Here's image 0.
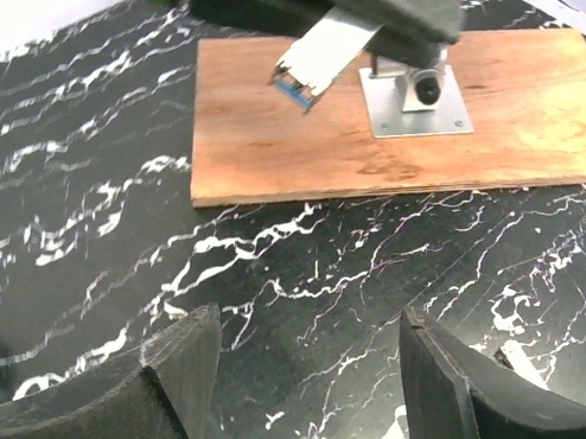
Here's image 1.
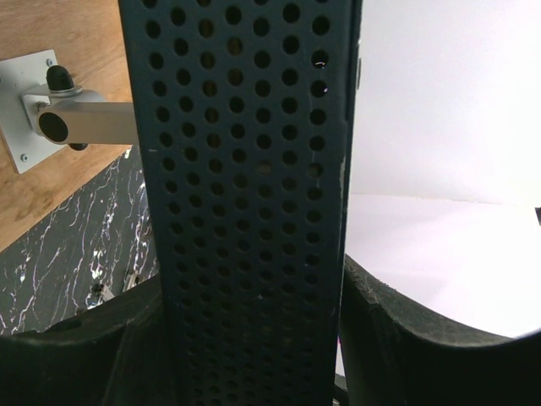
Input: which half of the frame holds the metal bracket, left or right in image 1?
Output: Left.
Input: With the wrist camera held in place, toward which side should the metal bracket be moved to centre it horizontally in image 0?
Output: Left.
